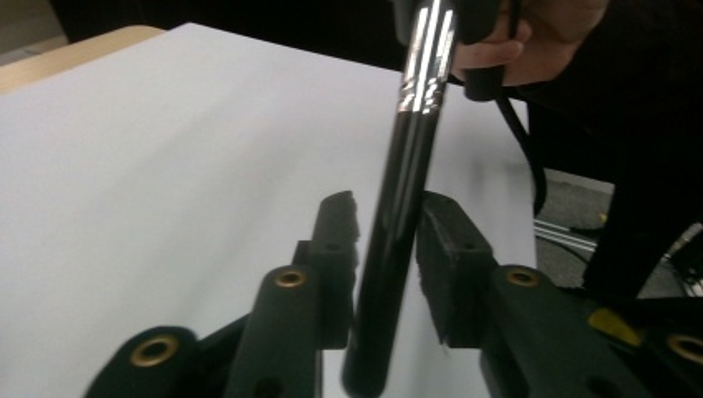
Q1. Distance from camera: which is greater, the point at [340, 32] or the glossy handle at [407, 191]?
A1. The point at [340, 32]

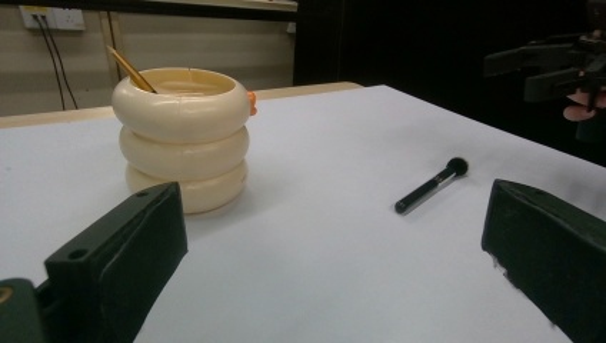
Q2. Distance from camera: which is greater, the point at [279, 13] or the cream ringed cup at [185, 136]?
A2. The point at [279, 13]

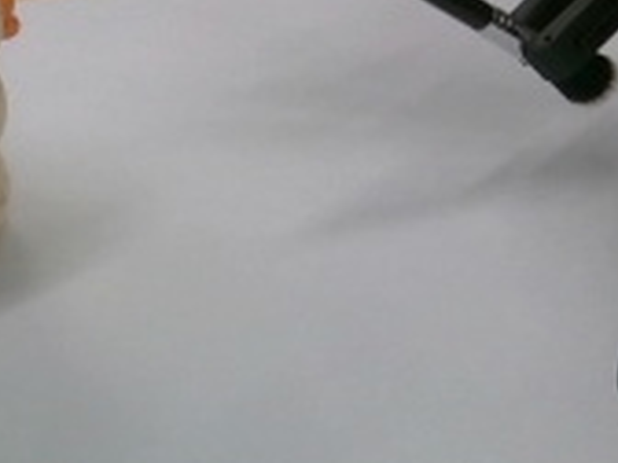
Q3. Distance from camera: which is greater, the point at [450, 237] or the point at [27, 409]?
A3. The point at [450, 237]

